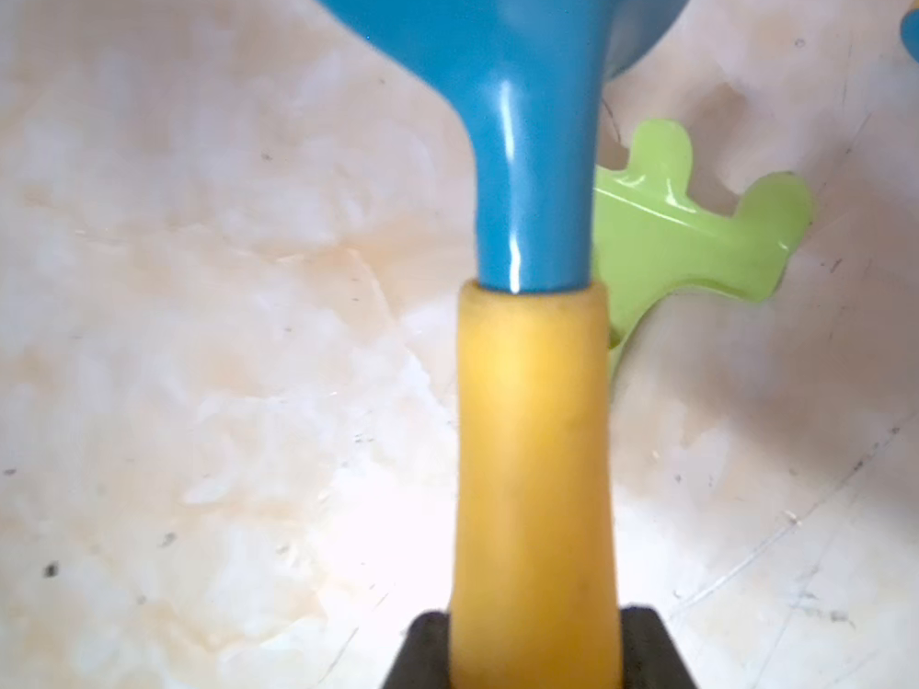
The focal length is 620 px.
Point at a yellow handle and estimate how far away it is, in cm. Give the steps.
Position in the image: (539, 679)
Edge pixels: (454, 576), (614, 576)
Apparent span = 614 - 454 = 160 px
Physical span: about 1.8 cm
Distance = focal length * physical span / apparent span = 620 * 1.8 / 160 = 7.0 cm
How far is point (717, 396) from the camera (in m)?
0.167
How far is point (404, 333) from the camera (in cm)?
19.0
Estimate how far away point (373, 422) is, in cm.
19.1
